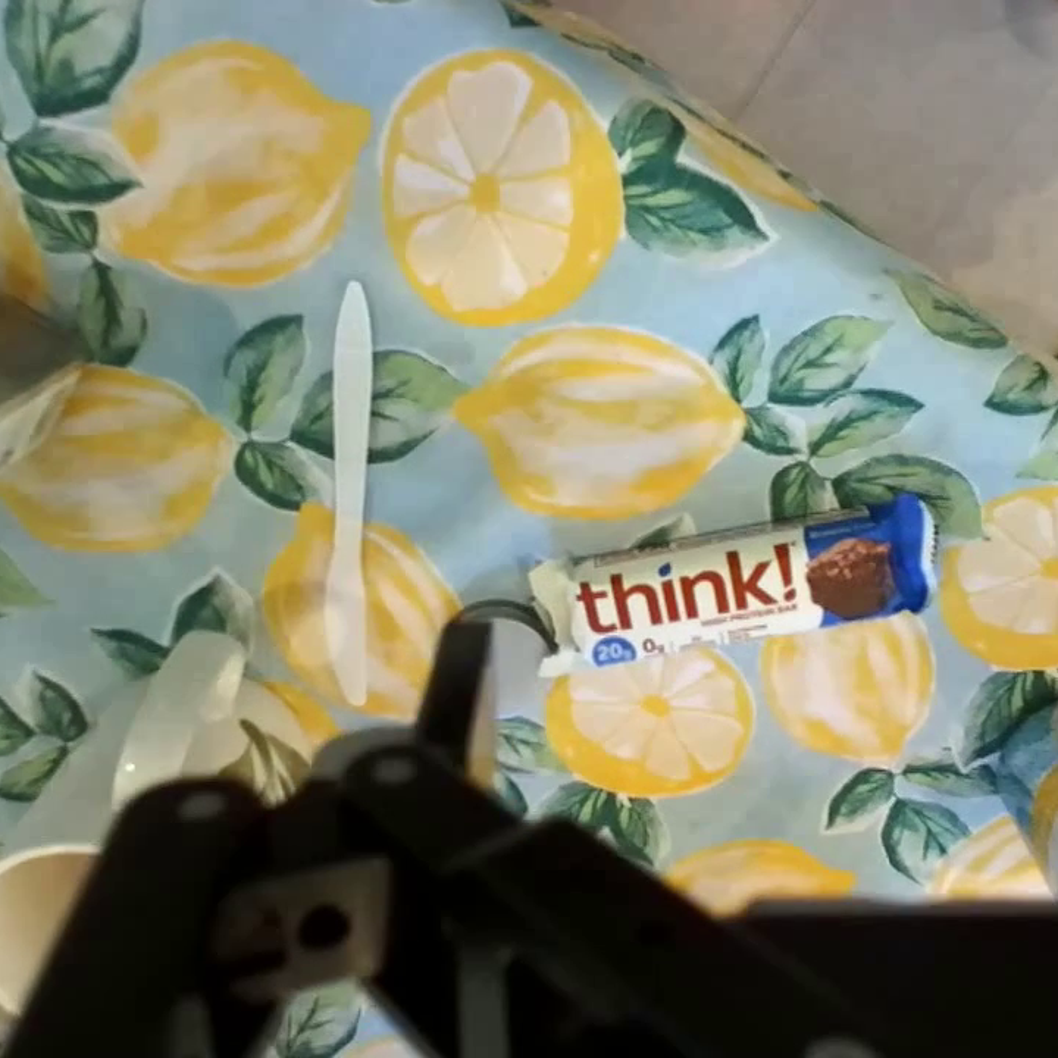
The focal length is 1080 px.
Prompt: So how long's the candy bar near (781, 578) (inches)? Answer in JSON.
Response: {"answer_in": 5.1}

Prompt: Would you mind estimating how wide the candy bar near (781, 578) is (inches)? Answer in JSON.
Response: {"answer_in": 1.5}

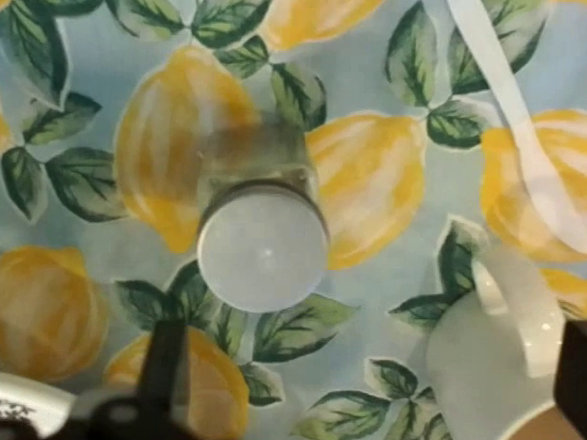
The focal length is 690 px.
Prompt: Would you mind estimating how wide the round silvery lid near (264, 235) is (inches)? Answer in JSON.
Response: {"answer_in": 1.7}

